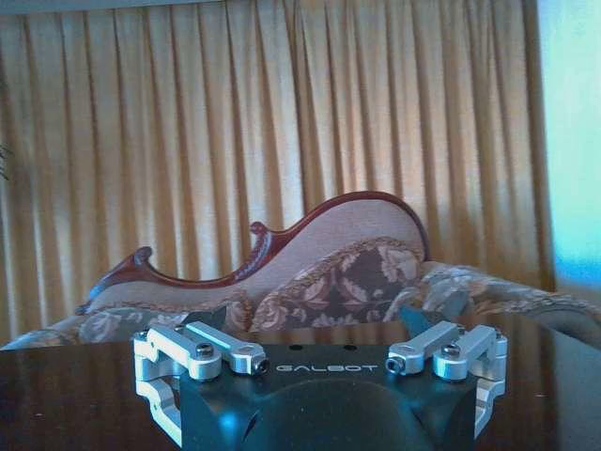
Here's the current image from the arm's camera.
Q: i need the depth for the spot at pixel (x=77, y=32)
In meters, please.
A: Estimated at 2.26 m.
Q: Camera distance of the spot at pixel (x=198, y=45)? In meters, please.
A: It's roughly 2.28 m from the lens.
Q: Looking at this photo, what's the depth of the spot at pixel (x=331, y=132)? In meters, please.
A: Approximately 2.32 m.
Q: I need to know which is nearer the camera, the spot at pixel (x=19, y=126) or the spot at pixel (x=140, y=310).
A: the spot at pixel (x=140, y=310)
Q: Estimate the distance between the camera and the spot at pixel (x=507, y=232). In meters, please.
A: Approximately 2.35 m.
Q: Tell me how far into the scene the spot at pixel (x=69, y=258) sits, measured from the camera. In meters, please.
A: The camera is 2.30 m from the spot at pixel (x=69, y=258).
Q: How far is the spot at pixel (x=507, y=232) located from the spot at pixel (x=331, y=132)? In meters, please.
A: Roughly 1.30 m.
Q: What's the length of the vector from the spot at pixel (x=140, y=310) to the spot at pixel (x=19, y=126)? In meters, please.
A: About 1.62 m, straight-line.
